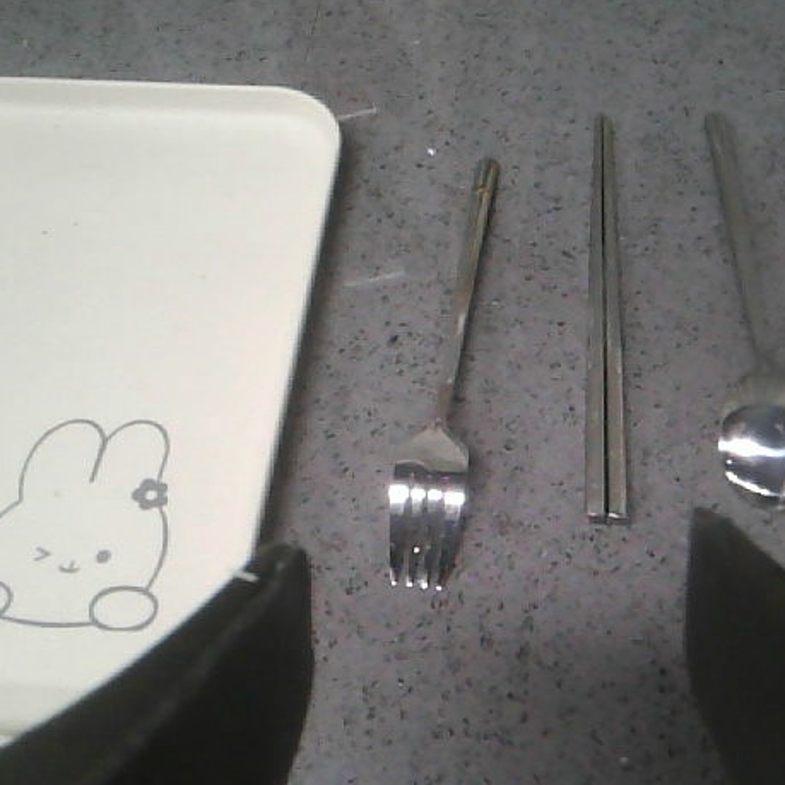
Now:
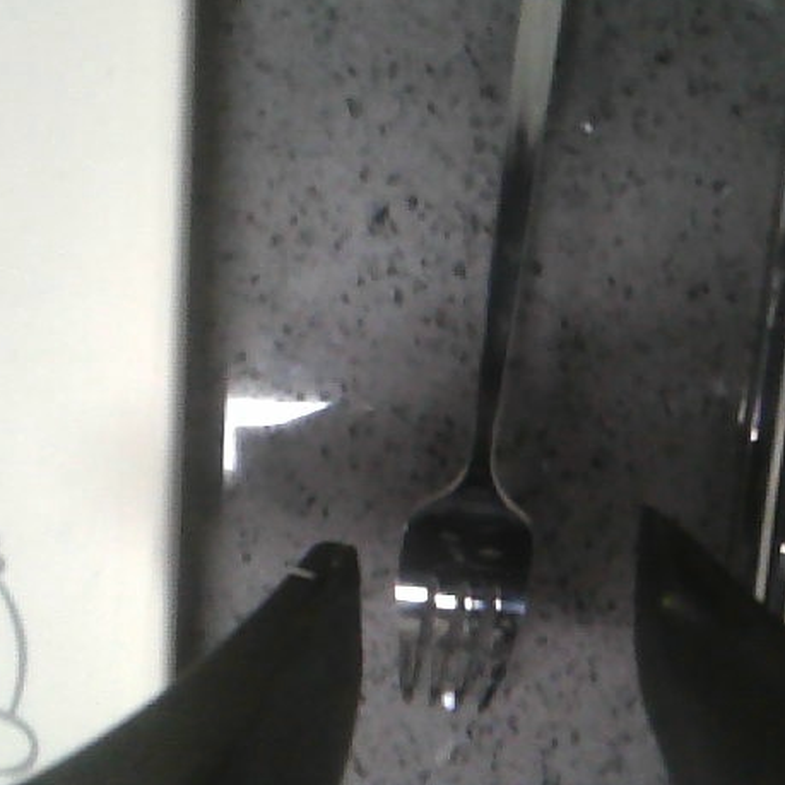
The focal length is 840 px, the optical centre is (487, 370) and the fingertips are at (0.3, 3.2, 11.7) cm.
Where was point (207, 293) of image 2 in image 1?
[304, 372]
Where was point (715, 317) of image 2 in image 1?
[565, 376]
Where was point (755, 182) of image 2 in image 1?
[577, 320]
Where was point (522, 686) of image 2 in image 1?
[466, 573]
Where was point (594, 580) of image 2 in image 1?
[509, 509]
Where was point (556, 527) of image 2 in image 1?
[485, 481]
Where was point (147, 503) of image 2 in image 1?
[254, 469]
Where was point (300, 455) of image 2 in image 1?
[342, 446]
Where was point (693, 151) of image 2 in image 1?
[546, 310]
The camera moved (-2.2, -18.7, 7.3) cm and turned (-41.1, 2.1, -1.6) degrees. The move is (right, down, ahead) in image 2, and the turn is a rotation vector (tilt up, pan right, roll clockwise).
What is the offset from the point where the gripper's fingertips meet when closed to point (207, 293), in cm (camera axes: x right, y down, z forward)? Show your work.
Match in image 1: (304, 372)
Lens distortion: small
With the camera's turn undone = (304, 372) rotated by (41.1, -2.1, 1.6) degrees = (215, -373)
Shift in y = -373 - 293 = -666 px
Pixels from centre = -373 - 370 = -743 px
Depth = (focal length * move down - pixels from centre * move ahead) / shift = (840 * (-18.7) - (-743) * 7.3) / (-666) = (-15708 - (-5423.9)) / (-666) = -10284.1 / (-666) = 15.4 cm
Right of the camera = (x - centre x) * depth / focal length = (207 - 487) * 15.4 / 840 = -5.1 cm
Down from the camera = (y - centre y) * depth / focal length = (293 - 370) * 15.4 / 840 = -1.4 cm
Offset = (right, down, depth) - fingertips = (-5.1, -1.4, 15.4) - (0.3, 3.2, 11.7) = (-5.4, -4.6, 3.7) cm
Between the fingers? no
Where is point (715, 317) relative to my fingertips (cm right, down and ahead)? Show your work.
Match in image 1: (565, 376)
Lens distortion: small
With the camera's turn undone = (565, 376) rotated by (41.1, -2.1, 1.6) degrees = (563, -348)
Shift in y = -348 - 317 = -665 px
Pixels from centre = -348 - 370 = -718 px
Depth = (focal length * move down - pixels from centre * move ahead) / shift = (840 * (-18.7) - (-718) * 7.3) / (-665) = (-15708 - (-5241.4)) / (-665) = -10466.6 / (-665) = 15.7 cm
Right of the camera = (x - centre x) * depth / focal length = (715 - 487) * 15.7 / 840 = 4.3 cm
Down from the camera = (y - centre y) * depth / focal length = (317 - 370) * 15.7 / 840 = -1.0 cm
Offset = (right, down, depth) - fingertips = (4.3, -1.0, 15.7) - (0.3, 3.2, 11.7) = (4.0, -4.2, 4.0) cm
Between the fingers? no
